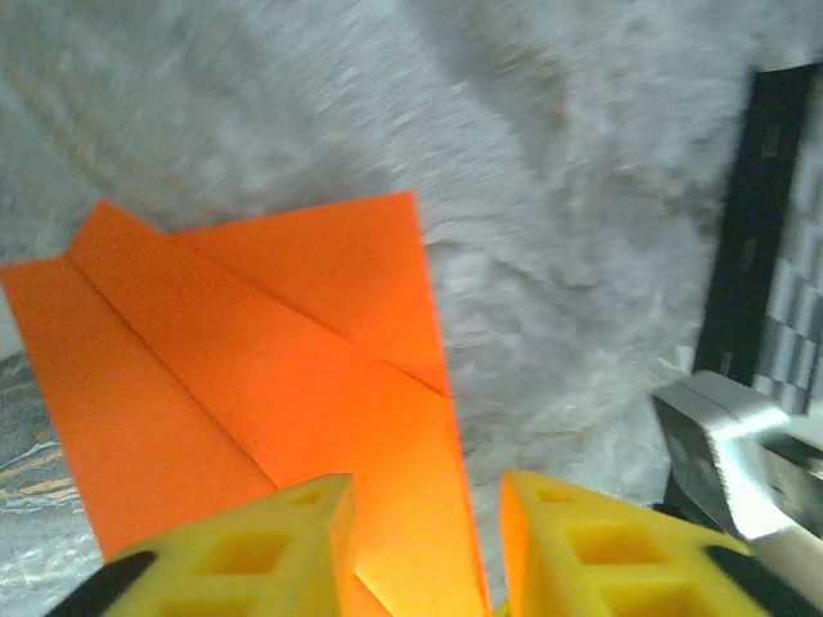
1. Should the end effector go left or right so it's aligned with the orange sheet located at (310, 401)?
My answer: left.
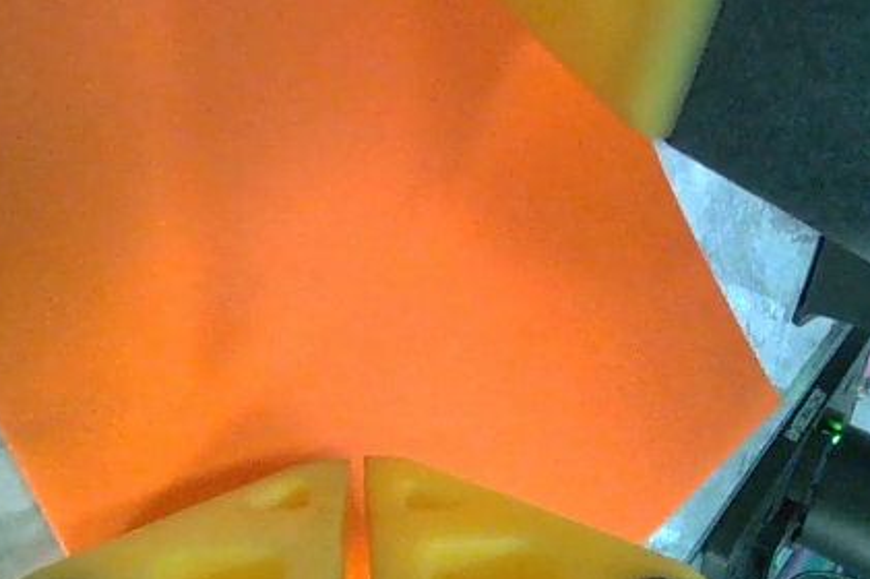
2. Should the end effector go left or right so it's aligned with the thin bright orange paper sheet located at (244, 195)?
My answer: left.
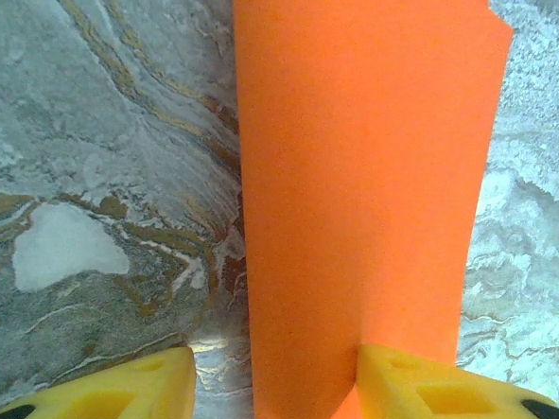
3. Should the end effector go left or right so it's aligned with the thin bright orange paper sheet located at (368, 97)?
My answer: right.
